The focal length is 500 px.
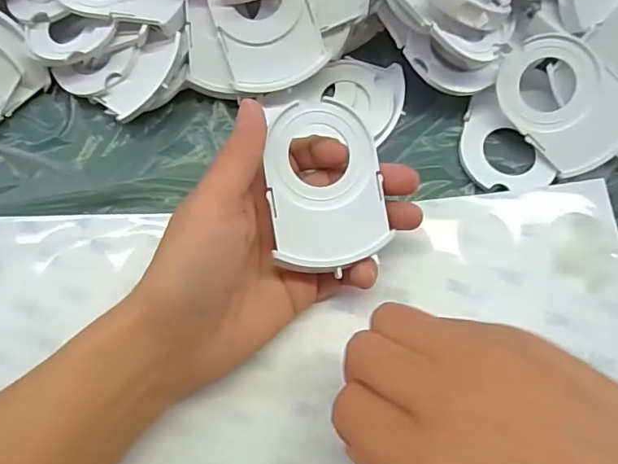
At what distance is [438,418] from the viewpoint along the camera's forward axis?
0.157m

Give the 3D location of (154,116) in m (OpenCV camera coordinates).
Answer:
(-0.092, -0.069, 0.287)

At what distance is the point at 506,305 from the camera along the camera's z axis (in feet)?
0.868

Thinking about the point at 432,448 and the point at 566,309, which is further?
the point at 566,309

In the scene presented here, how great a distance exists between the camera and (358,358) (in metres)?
0.189

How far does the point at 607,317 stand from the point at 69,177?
291 millimetres

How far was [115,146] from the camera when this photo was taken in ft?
0.917

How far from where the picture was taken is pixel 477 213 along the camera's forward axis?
0.905ft

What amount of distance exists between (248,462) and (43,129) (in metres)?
0.216

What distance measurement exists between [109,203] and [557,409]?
22.5cm

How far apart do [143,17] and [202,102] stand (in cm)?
5.7

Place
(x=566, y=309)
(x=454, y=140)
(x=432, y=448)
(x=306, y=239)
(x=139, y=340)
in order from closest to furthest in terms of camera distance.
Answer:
(x=432, y=448)
(x=139, y=340)
(x=306, y=239)
(x=566, y=309)
(x=454, y=140)

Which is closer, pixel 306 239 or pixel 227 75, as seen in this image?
pixel 306 239

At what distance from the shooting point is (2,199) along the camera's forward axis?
0.269m

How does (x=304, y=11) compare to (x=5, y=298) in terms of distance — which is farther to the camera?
(x=304, y=11)

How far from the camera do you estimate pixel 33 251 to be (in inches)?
9.97

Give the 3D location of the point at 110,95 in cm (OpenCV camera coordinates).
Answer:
(-11.5, -7.9, 27.6)

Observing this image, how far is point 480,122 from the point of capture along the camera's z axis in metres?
0.296

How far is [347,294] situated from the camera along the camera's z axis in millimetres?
260

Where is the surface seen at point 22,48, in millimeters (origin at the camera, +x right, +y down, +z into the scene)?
(-166, -106, 270)

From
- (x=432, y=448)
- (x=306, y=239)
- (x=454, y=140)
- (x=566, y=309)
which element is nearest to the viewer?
(x=432, y=448)

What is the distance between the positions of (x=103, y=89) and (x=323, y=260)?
0.163m

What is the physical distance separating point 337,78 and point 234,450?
8.28 inches
